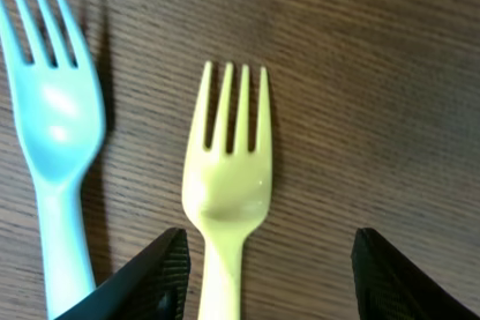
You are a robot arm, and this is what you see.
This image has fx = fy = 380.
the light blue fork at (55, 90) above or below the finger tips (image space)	above
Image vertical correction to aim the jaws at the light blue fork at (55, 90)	up
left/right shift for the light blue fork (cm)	left: 6.1
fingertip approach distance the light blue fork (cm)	2.6
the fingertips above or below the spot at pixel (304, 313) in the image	above
